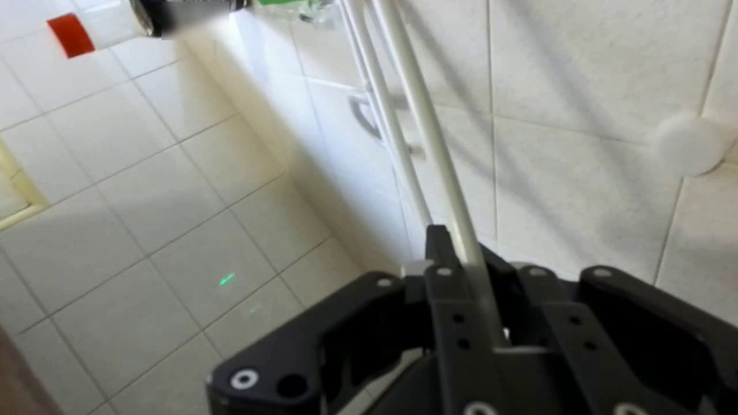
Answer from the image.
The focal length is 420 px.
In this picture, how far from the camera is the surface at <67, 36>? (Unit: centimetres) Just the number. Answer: 34.2
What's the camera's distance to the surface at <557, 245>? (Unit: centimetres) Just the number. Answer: 29.0
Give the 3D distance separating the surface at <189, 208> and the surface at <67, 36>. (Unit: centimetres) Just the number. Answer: 23.7
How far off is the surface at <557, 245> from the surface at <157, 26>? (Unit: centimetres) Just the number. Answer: 38.5
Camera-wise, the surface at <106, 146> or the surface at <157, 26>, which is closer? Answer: surface at <157, 26>
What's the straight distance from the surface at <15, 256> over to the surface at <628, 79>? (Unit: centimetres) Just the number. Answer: 57.0
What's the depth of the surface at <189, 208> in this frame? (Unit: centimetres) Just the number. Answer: 53.4
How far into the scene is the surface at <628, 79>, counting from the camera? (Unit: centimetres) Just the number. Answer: 20.0
